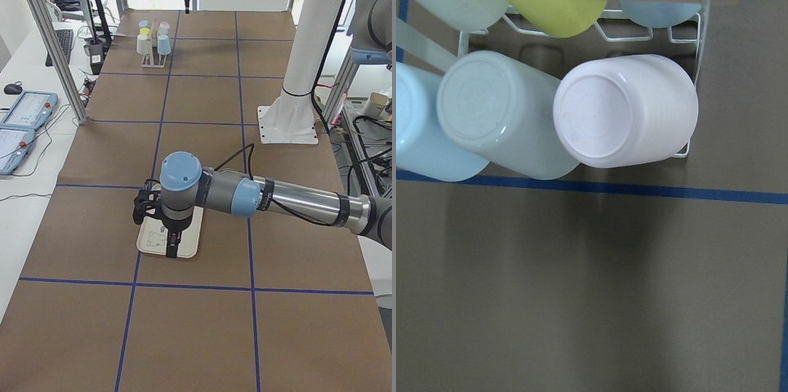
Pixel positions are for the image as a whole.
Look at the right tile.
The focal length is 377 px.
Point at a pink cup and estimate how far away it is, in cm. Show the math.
Pixel: (624, 110)
Edges: (618, 57), (632, 165)
Apparent size = √((632 − 618)² + (165 − 57)²) = 109 px
Physical size ≈ 5.9 cm
Distance from the camera = focal length × physical size ÷ apparent size = 377 × 5.9 ÷ 109 = 20.4 cm
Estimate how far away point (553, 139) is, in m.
0.232
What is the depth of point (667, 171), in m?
0.355
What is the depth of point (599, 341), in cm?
35.7
